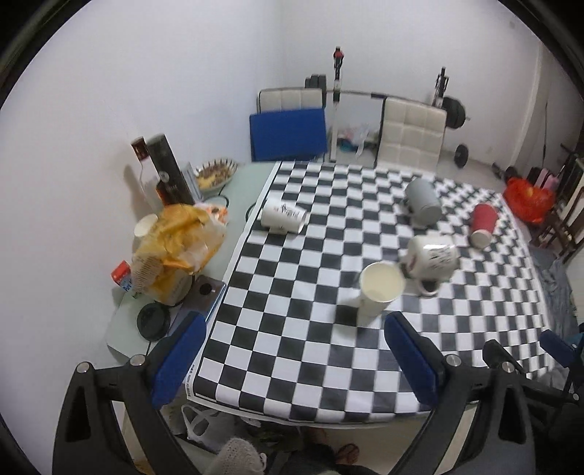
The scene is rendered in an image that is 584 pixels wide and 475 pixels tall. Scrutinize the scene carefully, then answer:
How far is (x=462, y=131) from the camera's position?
184.6 cm

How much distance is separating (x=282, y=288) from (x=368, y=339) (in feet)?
0.650

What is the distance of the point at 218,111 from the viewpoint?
2.695 feet

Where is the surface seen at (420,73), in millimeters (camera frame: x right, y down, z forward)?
(1257, -1734, 1469)

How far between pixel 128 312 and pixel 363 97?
7.988 ft

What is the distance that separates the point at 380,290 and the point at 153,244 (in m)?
0.375

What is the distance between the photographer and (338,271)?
0.469 m

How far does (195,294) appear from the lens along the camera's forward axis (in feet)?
1.462

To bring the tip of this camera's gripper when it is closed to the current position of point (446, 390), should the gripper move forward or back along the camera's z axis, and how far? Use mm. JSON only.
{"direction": "back", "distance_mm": 78}

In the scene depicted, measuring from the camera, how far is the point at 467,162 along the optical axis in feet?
6.825

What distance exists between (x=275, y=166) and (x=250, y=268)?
0.404m

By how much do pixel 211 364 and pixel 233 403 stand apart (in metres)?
0.085

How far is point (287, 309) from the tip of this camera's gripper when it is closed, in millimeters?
306

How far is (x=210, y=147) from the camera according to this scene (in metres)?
0.827

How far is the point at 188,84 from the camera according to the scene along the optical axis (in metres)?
0.573

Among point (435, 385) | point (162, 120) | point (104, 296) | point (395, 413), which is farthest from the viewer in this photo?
point (162, 120)

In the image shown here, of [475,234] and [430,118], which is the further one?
[430,118]

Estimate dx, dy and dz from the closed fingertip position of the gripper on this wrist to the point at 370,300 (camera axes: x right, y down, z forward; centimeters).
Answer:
(12.4, 5.2, 21.5)

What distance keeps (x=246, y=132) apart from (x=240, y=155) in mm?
166

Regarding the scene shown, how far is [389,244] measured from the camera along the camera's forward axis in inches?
19.87

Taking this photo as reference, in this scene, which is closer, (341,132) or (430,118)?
(430,118)

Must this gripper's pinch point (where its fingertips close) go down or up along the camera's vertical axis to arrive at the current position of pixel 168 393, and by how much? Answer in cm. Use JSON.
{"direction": "down", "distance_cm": 2.4}

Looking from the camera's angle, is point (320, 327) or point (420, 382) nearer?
point (420, 382)

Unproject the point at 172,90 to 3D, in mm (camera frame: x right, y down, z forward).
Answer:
(-395, -507, 510)

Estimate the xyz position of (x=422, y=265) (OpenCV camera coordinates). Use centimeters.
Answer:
(25.1, 3.4, 38.8)

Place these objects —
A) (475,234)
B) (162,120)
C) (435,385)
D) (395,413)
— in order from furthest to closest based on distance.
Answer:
(162,120)
(475,234)
(395,413)
(435,385)

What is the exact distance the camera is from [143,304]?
436 millimetres
